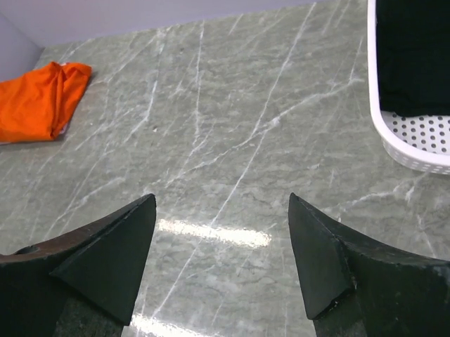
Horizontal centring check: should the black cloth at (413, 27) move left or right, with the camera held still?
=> Left
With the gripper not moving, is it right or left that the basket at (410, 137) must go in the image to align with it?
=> Left
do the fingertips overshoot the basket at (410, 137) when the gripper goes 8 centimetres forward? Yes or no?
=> No
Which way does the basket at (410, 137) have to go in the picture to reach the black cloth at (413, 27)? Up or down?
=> Up
